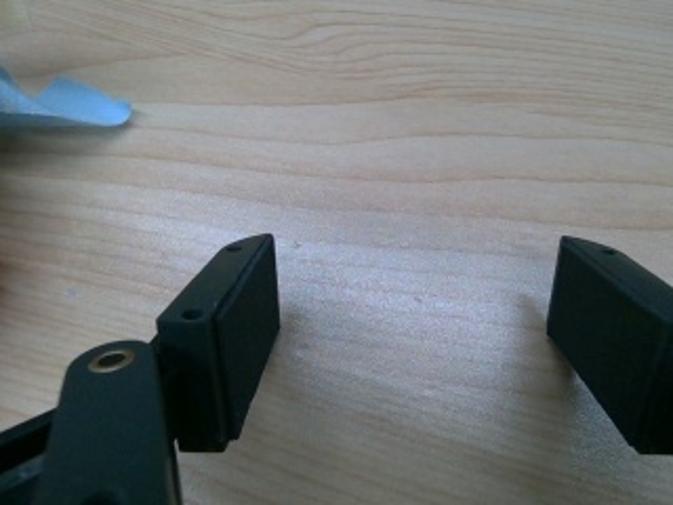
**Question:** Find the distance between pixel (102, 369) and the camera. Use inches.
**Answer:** 2.5

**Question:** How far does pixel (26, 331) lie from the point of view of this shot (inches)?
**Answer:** 4.4

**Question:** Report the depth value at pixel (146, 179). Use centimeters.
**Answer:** 13.0

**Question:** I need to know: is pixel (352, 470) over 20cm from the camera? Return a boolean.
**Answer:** False

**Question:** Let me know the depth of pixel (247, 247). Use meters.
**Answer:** 0.088

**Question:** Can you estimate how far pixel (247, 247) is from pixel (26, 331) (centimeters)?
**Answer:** 6.2

